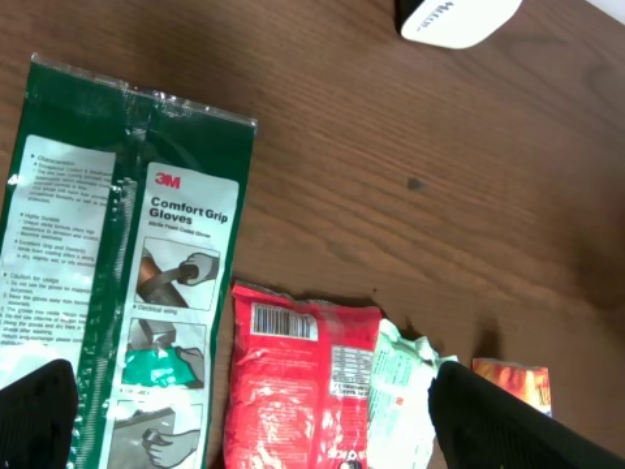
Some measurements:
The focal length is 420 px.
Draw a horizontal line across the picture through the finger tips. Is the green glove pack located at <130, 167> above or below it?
Above.
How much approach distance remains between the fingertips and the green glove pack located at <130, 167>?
About 17.6 centimeters.
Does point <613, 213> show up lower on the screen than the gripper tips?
No.
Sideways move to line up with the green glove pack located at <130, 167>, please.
Left 7.2 centimeters.
